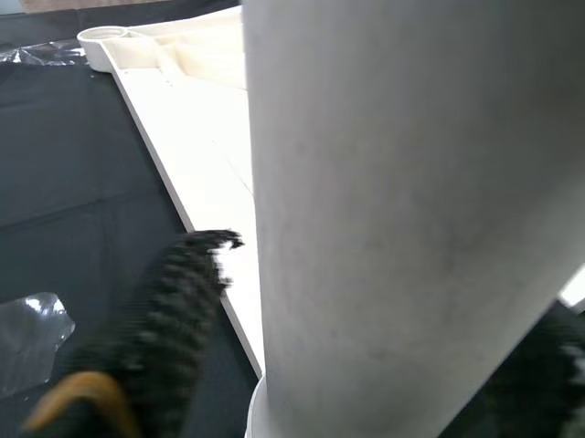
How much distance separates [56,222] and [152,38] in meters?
0.244

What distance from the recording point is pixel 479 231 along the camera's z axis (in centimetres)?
4.4

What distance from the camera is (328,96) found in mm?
42

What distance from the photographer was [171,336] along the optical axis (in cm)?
6.4

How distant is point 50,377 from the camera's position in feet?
0.477

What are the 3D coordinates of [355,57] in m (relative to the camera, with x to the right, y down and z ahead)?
(0.006, -0.017, 0.039)

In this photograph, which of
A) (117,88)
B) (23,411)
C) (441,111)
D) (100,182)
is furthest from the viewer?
(117,88)

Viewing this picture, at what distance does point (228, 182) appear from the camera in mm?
238

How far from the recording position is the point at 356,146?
43mm

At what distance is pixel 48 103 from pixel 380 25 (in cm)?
36.2

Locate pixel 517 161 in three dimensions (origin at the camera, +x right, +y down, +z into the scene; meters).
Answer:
(0.024, -0.006, 0.040)

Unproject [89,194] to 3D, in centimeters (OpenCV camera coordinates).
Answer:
(-13.0, -1.3, 22.7)

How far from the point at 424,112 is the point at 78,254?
20.4cm

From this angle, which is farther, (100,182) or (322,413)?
(100,182)

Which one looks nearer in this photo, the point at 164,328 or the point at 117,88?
the point at 164,328

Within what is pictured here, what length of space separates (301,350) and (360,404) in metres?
0.015

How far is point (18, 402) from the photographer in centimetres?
13.8

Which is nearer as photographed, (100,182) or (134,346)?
(134,346)

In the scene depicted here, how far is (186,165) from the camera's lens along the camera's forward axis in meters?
0.250

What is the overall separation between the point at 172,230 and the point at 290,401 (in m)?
0.147

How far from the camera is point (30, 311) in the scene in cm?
16.7

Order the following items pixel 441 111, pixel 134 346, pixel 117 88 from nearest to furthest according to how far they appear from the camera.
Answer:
pixel 441 111 < pixel 134 346 < pixel 117 88

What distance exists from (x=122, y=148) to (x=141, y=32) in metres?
0.189
